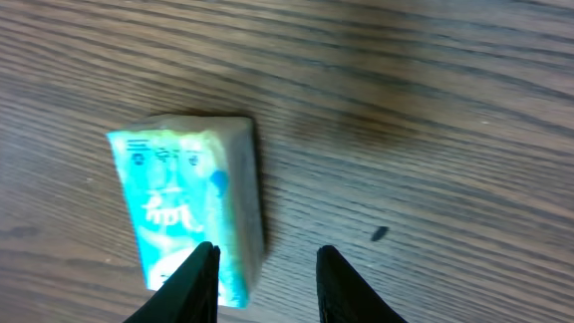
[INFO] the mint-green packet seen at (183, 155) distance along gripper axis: 3 centimeters
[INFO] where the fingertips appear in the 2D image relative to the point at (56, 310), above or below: Above
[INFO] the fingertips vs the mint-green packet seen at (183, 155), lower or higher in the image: Lower
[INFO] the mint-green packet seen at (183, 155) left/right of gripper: Left
